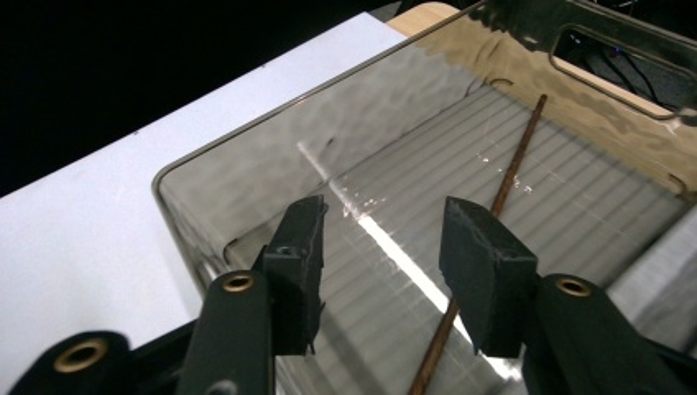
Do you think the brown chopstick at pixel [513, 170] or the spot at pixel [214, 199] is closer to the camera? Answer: Pretty sure it's the spot at pixel [214, 199].
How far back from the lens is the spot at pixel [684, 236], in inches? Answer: It's 7.9 inches away.
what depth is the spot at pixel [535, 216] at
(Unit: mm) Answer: Roughly 216 millimeters from the viewpoint.
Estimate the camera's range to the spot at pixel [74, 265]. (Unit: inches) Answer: About 9.1 inches.
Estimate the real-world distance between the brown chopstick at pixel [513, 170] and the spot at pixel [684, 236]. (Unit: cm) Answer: approx 9.6 centimeters
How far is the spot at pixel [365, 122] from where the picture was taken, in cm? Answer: I'd estimate 23.3 centimeters.
